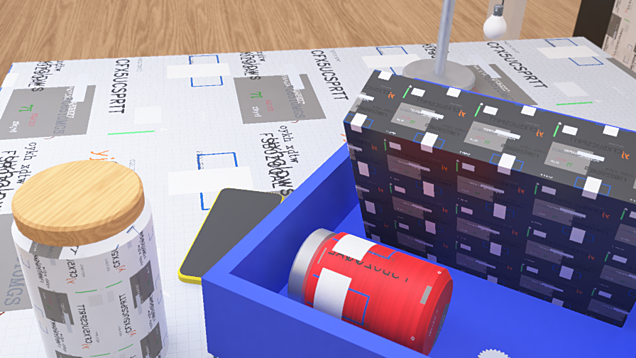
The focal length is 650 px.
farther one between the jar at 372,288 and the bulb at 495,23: the bulb
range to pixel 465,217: 19.9 in
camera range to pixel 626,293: 19.1 in
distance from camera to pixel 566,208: 17.3 in
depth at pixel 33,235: 15.2 in
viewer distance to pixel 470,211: 19.6 in
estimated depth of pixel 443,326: 20.5 in
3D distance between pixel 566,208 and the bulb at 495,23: 15.7 in
